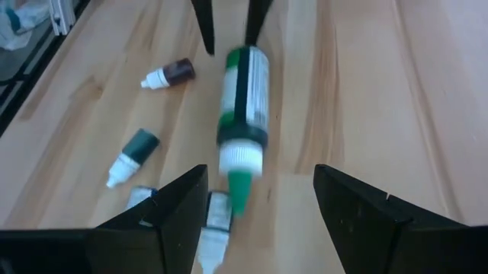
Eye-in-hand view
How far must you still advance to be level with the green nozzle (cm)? Looks like 2.6 centimeters.
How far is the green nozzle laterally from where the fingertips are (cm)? Something like 1.2 centimeters left.
